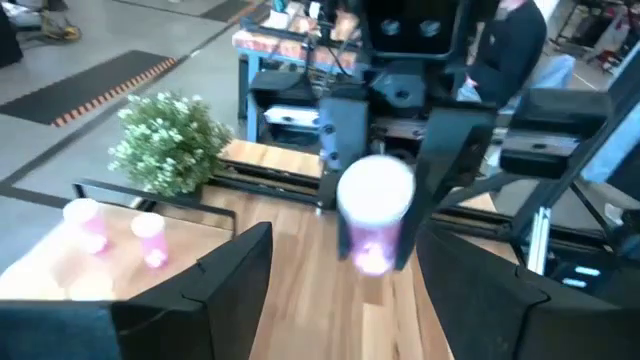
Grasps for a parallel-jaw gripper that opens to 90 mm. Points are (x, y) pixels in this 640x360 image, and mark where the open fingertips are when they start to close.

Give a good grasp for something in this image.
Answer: [[61, 237], [115, 218]]

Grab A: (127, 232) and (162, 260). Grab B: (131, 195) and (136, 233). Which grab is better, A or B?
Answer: A

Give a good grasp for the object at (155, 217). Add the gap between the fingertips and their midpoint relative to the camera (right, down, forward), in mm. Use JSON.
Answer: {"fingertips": [[127, 248], [177, 234]], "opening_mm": 49, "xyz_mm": [-179, 62, 342]}

